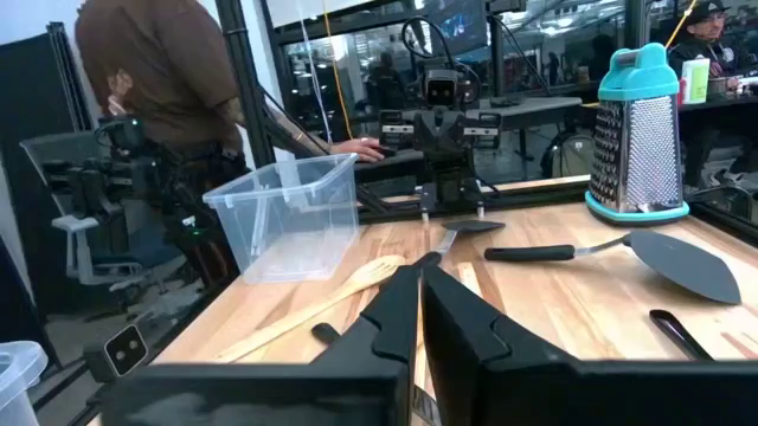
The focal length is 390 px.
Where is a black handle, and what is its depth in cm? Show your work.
Position in the image: (553, 252)
Edge pixels: (485, 253), (573, 253)
Size in pixels = 573 − 485 = 88 px
Actual size ≈ 11.7 cm
Distance from the camera = focal length × actual size / size in pixels = 390 × 11.7 / 88 = 51.9 cm
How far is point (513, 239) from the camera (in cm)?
61.2
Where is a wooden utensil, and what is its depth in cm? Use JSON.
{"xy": [380, 268], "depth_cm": 57.5}
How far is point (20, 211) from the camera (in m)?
2.421
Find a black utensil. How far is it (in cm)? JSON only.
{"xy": [680, 260], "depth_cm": 43.2}
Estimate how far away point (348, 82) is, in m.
3.899
